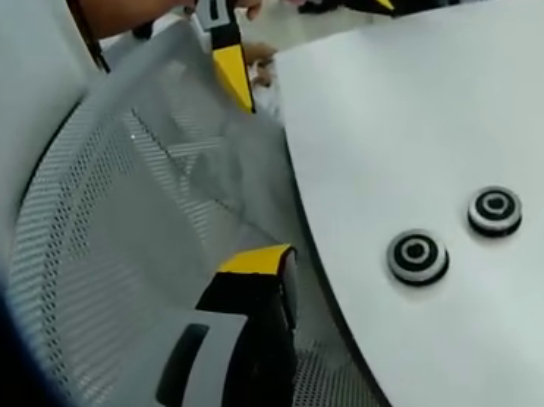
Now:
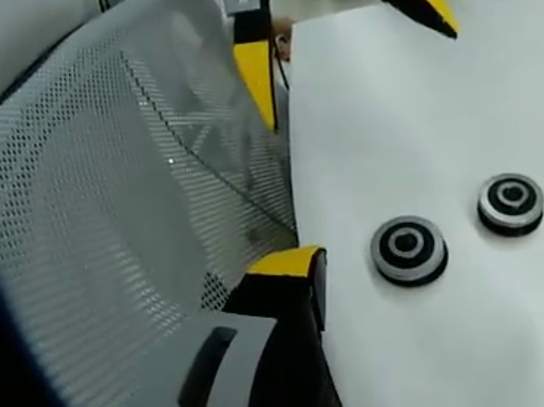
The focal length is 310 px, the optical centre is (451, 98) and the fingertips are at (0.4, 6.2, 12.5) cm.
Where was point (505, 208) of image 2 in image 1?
[490, 215]
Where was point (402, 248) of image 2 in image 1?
[413, 255]
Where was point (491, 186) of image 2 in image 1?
[478, 198]
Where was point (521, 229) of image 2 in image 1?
[505, 231]
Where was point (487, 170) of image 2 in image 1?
[472, 183]
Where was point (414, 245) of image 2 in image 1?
[422, 252]
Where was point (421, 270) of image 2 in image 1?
[429, 272]
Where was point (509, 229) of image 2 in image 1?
[495, 232]
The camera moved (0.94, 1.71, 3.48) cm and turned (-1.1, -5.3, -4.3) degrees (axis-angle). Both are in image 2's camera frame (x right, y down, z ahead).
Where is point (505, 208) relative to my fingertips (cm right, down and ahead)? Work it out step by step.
In image 1: (490, 215)
Lens distortion: small
With the camera's turn undone = (490, 215) rotated by (1.1, 5.3, 4.3) degrees = (510, 214)
Disparity in y = 214 − 208 = 6 px, too small to triangulate
Depth ≈ 17.9 cm
Right of the camera ≈ 3.3 cm
Down from the camera ≈ 6.8 cm
From the fingertips = (right, down, depth) − fingertips = (3.3, 6.8, 17.9) − (0.4, 6.2, 12.5) = (2.9, 0.6, 5.4) cm
If I closed now, would that point be between the fingertips? no
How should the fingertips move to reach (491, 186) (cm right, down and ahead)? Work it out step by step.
In image 1: (478, 198)
Lens distortion: small
With the camera's turn undone = (478, 198) rotated by (1.1, 5.3, 4.3) degrees = (499, 195)
Disparity in y = 195 − 186 = 9 px, too small to triangulate
Depth ≈ 19.4 cm
Right of the camera ≈ 2.6 cm
Down from the camera ≈ 5.7 cm
From the fingertips = (right, down, depth) − fingertips = (2.6, 5.7, 19.4) − (0.4, 6.2, 12.5) = (2.2, -0.5, 6.9) cm
If I closed now, would that point be between the fingertips? no
